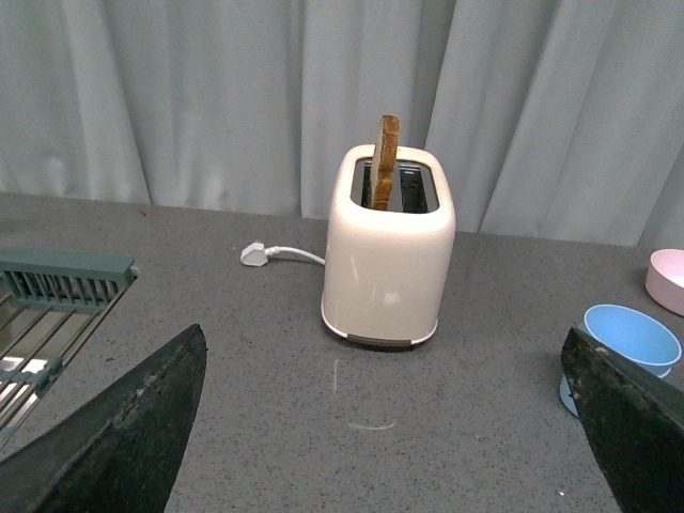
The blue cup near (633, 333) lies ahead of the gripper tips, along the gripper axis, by 25 centimetres.
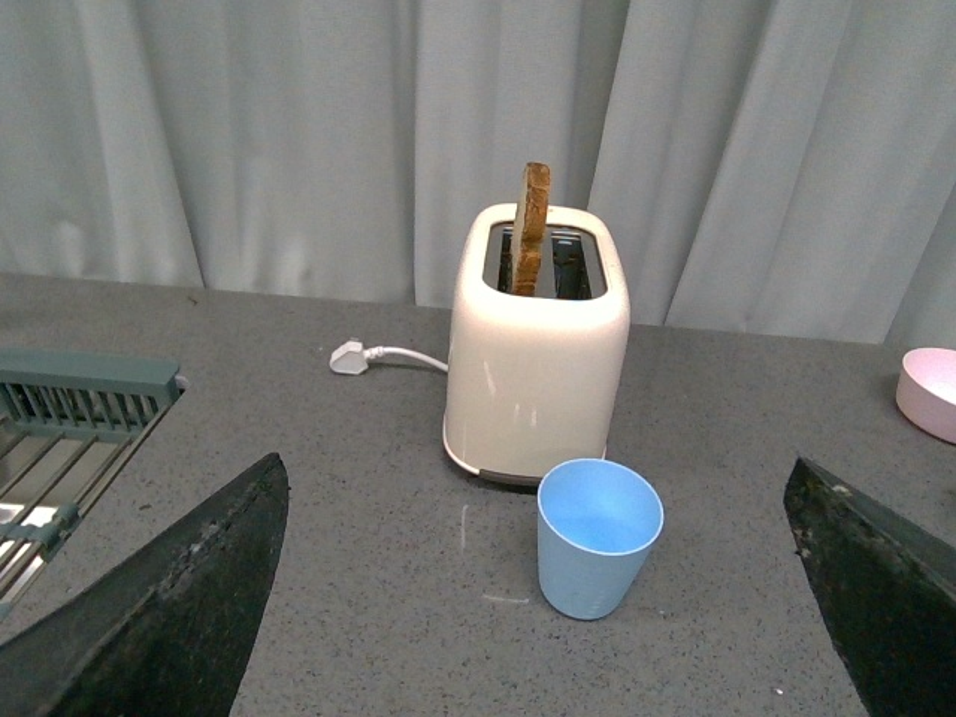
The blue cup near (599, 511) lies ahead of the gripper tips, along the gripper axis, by 23 centimetres.
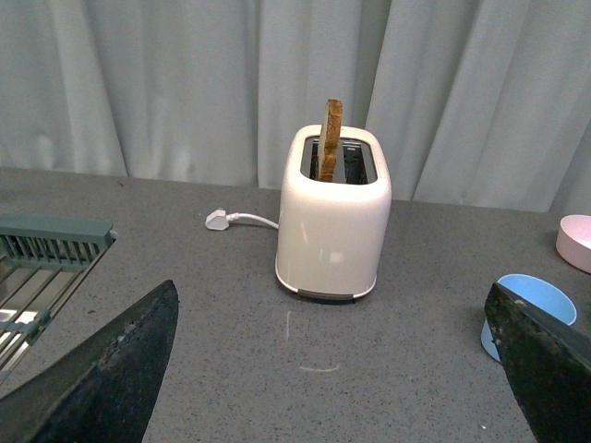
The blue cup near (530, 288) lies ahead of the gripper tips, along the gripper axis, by 25 centimetres.
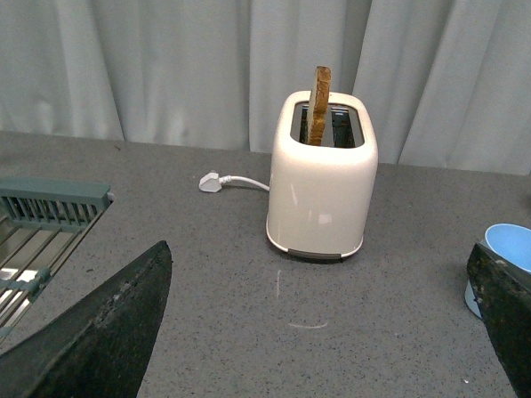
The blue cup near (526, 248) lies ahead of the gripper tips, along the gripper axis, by 25 centimetres.
